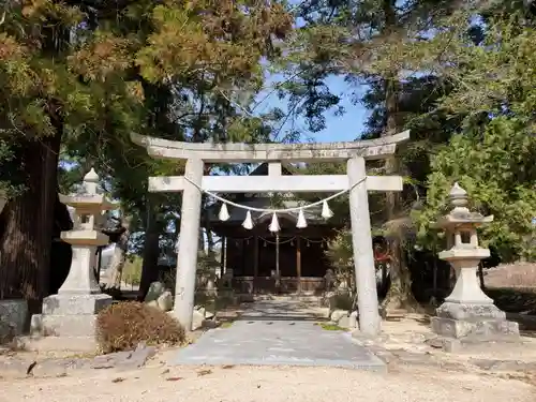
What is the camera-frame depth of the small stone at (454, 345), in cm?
859.4
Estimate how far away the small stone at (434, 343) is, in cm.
911.7
